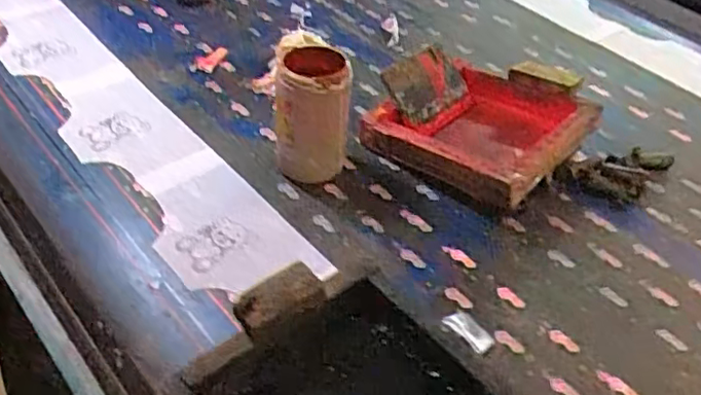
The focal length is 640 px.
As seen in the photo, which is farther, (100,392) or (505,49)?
(505,49)

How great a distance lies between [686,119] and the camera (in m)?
1.055

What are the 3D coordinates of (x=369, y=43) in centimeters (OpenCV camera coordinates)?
(3.3, -26.7, 111.9)

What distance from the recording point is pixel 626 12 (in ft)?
4.272

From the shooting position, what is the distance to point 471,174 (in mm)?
830

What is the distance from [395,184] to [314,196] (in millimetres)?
128

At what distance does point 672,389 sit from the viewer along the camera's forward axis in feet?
2.264

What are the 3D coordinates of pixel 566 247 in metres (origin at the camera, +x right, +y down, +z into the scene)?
(0.277, 0.064, 0.824)

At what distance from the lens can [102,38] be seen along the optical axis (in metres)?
1.057

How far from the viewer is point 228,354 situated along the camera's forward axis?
0.627 metres

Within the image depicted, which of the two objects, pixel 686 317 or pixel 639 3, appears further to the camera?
pixel 639 3

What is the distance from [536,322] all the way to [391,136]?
1.028 feet

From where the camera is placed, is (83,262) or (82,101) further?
(82,101)

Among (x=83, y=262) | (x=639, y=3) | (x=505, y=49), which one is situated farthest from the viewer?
(x=639, y=3)

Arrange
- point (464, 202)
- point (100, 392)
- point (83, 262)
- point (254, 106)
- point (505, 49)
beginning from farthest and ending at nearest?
1. point (505, 49)
2. point (254, 106)
3. point (464, 202)
4. point (83, 262)
5. point (100, 392)

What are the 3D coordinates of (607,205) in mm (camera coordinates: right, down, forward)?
(356, 11, 888)

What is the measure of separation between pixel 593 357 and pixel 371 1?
770mm

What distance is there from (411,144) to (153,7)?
54.8 centimetres

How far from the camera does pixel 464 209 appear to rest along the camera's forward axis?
0.865m

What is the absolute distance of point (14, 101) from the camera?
923 millimetres

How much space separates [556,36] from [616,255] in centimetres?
54.9

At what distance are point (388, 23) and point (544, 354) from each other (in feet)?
2.186

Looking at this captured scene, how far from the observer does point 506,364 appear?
69.4cm
